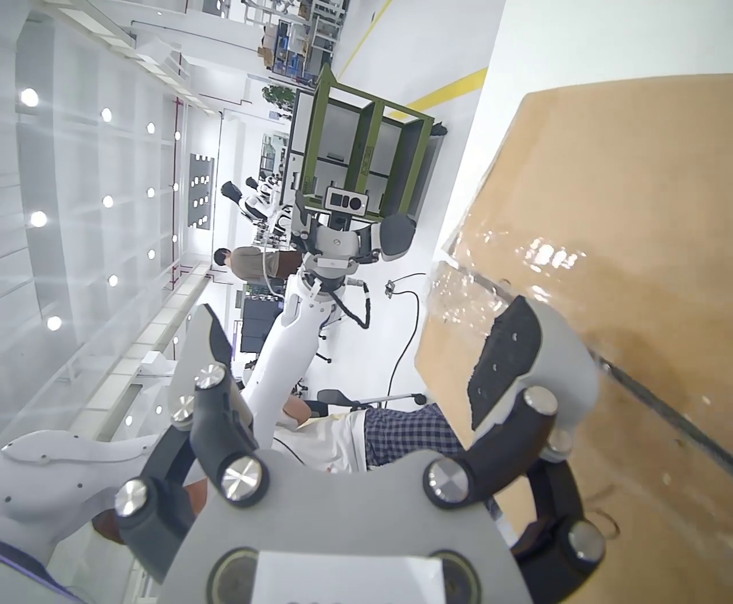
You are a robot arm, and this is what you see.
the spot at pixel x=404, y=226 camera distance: 31.8 centimetres
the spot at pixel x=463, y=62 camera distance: 145.1 centimetres
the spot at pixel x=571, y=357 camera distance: 7.1 centimetres
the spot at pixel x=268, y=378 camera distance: 43.6 centimetres
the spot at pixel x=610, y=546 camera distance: 9.7 centimetres
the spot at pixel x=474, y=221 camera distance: 19.8 centimetres
